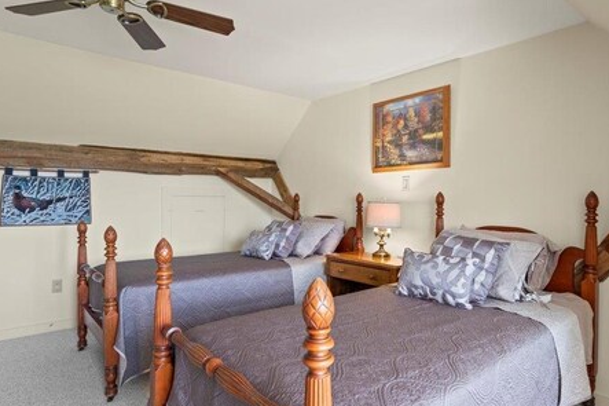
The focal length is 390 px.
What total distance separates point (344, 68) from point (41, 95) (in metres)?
2.43

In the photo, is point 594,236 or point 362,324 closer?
point 362,324

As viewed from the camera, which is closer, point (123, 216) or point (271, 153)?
point (123, 216)

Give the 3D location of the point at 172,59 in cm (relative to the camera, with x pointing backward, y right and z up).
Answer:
(-324, -102, 113)

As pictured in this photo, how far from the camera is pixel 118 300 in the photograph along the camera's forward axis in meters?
2.63

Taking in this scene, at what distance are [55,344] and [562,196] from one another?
410cm

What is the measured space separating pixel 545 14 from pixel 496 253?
4.65 feet

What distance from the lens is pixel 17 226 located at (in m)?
3.84

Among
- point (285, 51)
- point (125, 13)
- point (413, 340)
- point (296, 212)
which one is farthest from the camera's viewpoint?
point (296, 212)

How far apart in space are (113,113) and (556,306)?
149 inches

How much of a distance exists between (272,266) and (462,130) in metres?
1.87

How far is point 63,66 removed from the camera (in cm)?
318

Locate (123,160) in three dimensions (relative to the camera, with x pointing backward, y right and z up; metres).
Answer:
(-4.15, -1.79, 0.43)

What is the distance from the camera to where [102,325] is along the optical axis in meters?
2.80

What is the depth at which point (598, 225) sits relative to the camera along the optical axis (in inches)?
85.3

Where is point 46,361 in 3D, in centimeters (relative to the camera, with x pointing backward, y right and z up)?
(-321, -194, -120)

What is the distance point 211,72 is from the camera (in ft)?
11.6

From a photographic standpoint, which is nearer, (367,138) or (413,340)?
(413,340)

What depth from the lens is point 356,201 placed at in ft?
12.5

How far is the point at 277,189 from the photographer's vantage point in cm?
522

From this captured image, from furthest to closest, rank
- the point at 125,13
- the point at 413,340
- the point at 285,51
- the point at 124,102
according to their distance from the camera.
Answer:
the point at 124,102 → the point at 285,51 → the point at 125,13 → the point at 413,340

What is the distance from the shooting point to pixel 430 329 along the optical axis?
5.45 ft

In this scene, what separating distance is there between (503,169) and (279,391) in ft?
7.28
